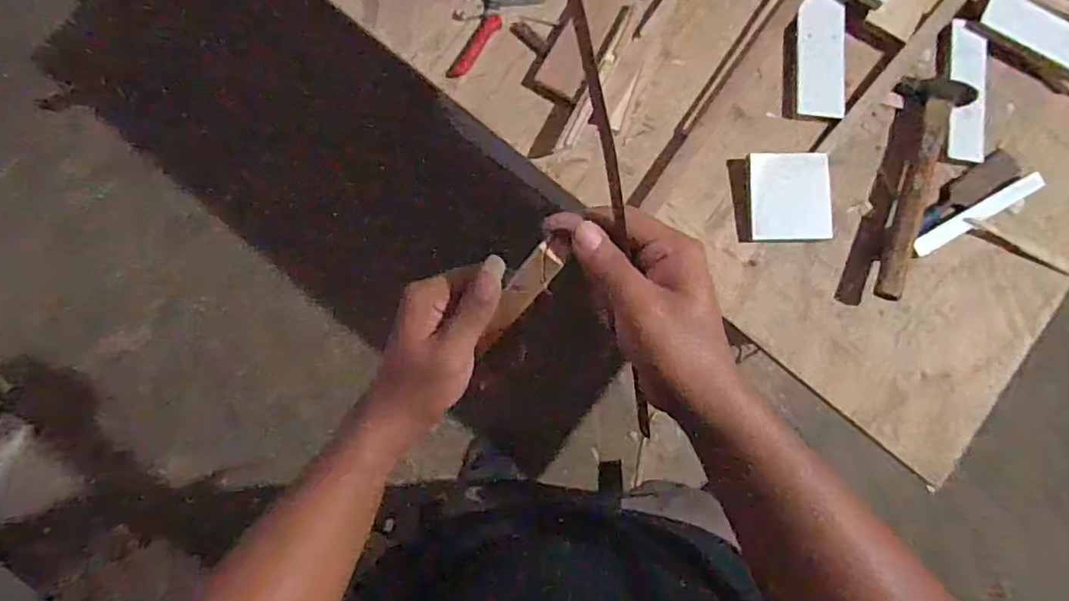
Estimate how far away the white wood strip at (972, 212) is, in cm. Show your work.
Endpoints: (914, 250), (1042, 177)
Actual size: about 19.5 cm
Apparent size = sqrt((1042 - 914)^2 + (250 - 177)^2) = 147 px
Focal length: about 610 px
Depth = focal length * actual size / apparent size = 610 * 19.5 / 147 = 80.9 cm
